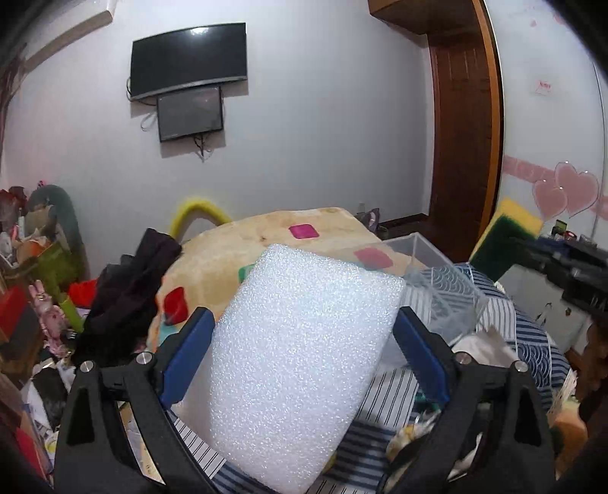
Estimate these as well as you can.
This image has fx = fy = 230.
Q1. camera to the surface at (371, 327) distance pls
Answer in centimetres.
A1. about 9.7 cm

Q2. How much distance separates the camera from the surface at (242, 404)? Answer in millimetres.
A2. about 82 mm

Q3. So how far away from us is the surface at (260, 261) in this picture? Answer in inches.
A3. about 5.0 in

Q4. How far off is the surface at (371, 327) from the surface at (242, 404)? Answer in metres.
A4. about 0.067 m

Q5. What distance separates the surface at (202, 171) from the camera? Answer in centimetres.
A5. about 131.2 cm

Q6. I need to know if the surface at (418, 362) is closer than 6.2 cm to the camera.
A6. no

